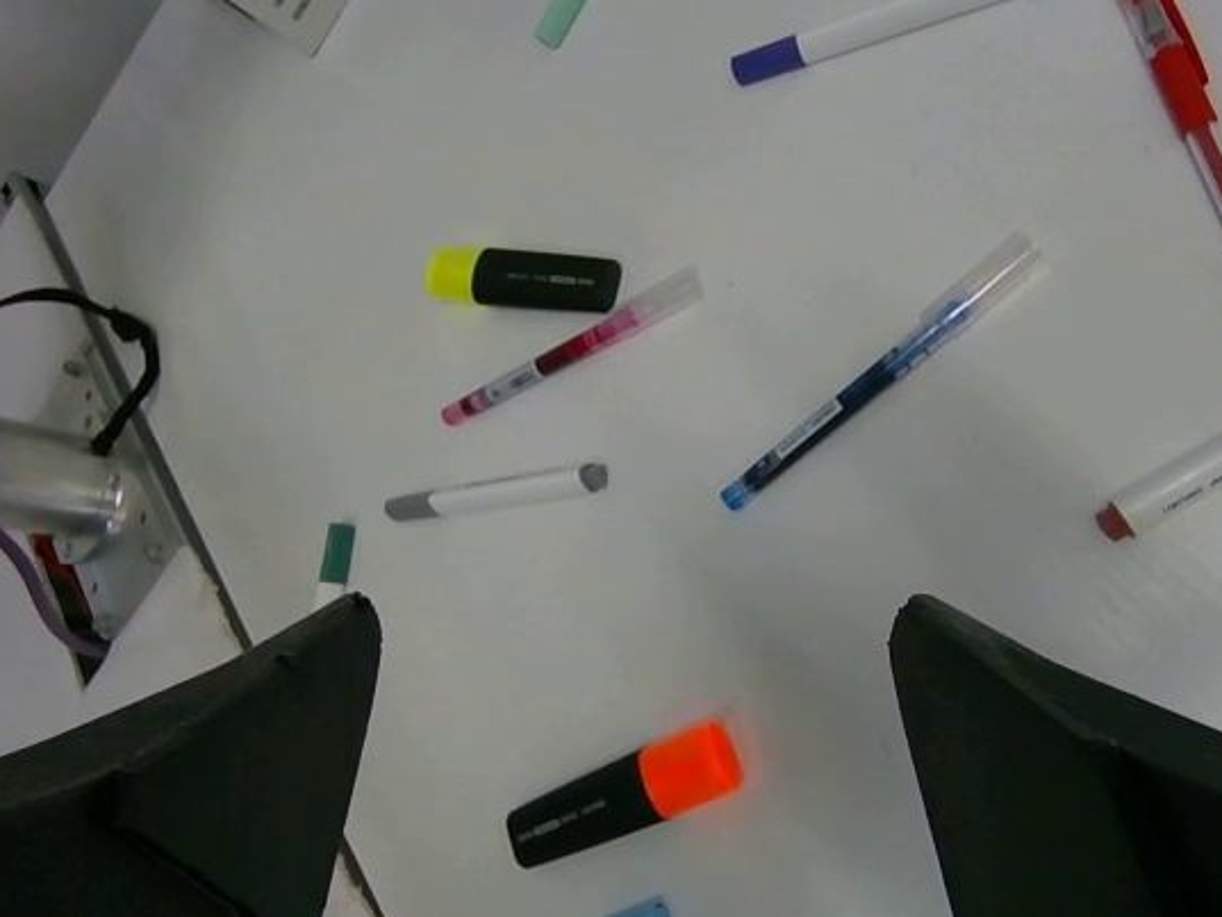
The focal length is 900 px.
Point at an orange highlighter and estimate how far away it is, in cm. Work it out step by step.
Pixel: (683, 770)
Edges: (610, 764), (636, 832)
Apparent size = sqrt((636 - 610)**2 + (832 - 764)**2) = 73 px
True size ~ 2.6 cm
Depth = focal length * true size / apparent size = 900 * 2.6 / 73 = 32.1 cm
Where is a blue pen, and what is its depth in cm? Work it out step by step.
Pixel: (1011, 262)
Edges: (729, 506), (1032, 245)
Apparent size = sqrt((1032 - 729)**2 + (506 - 245)**2) = 400 px
True size ~ 14.1 cm
Depth = focal length * true size / apparent size = 900 * 14.1 / 400 = 31.7 cm
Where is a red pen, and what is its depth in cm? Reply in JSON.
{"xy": [1168, 46], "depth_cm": 28.7}
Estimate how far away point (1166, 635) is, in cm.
26.7
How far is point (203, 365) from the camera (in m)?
0.547
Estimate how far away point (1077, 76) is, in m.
0.307
